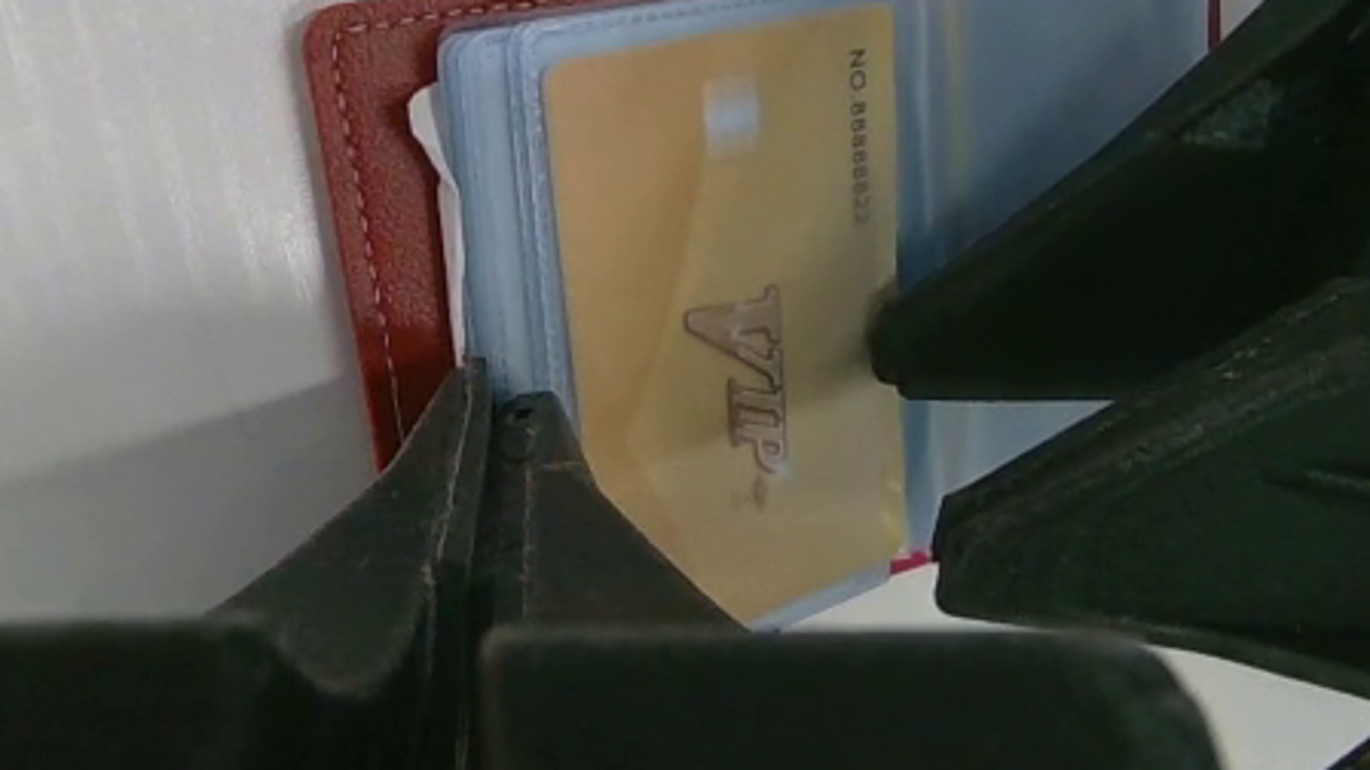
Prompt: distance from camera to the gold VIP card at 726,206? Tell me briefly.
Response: 15.8 cm, roughly.

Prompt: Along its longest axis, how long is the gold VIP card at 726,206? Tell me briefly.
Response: 8.3 cm end to end.

